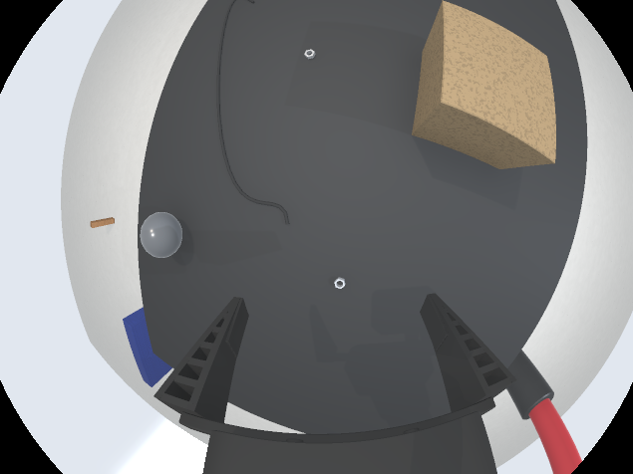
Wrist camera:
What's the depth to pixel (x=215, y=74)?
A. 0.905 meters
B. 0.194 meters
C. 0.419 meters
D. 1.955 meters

B

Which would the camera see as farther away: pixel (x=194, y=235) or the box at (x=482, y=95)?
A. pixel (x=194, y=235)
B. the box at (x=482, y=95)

A

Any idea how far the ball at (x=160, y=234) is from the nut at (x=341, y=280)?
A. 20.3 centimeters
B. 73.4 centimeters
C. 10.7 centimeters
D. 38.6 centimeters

A

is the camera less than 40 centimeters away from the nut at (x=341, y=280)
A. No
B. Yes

B

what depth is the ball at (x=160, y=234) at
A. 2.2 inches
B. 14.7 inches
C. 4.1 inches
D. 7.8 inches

D

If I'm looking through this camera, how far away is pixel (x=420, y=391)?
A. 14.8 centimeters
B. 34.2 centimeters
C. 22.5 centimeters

C

